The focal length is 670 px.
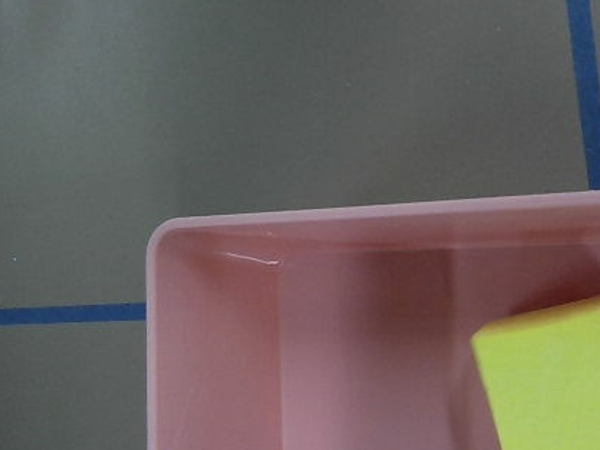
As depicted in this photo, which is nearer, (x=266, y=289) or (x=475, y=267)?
(x=475, y=267)

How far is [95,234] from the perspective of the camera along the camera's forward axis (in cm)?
41.1

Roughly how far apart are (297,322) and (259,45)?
154mm

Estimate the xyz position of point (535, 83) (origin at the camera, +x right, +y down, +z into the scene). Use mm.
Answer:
(112, -67, 312)

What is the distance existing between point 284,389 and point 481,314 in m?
0.110

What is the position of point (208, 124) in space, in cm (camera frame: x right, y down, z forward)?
(-5.2, -5.8, 38.3)

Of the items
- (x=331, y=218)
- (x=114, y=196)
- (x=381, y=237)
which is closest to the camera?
(x=331, y=218)

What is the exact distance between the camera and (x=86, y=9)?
0.424 m

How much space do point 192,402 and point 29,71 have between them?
0.874 feet

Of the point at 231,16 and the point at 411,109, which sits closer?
the point at 411,109

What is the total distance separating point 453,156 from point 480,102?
0.029 meters

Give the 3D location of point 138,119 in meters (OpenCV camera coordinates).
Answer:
(-0.096, -0.063, 0.402)

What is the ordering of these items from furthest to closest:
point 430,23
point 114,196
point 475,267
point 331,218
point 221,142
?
point 114,196
point 221,142
point 430,23
point 475,267
point 331,218

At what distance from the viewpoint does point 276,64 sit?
1.208 ft

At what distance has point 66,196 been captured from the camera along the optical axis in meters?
0.421

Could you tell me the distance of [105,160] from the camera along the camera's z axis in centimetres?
41.1

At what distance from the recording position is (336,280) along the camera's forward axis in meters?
0.342

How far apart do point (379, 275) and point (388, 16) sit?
0.133 metres

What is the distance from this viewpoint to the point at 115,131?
409mm

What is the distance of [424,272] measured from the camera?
324 mm

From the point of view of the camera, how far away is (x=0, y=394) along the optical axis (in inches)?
17.03

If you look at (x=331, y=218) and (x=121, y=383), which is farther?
(x=121, y=383)

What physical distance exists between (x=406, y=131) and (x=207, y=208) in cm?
12.1
